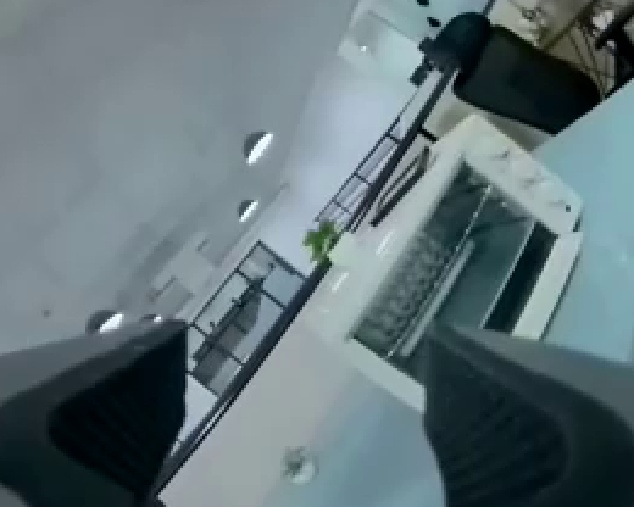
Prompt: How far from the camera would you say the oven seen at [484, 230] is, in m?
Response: approx. 0.71 metres

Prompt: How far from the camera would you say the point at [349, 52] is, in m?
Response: approx. 4.26 metres

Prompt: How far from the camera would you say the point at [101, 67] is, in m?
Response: approx. 2.71 metres

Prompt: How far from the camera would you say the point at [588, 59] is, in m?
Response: approx. 1.33 metres

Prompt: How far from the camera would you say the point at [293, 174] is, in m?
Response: approx. 5.49 metres

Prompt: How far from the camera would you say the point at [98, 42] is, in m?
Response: approx. 2.49 metres

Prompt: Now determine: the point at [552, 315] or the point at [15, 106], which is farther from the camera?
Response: the point at [15, 106]

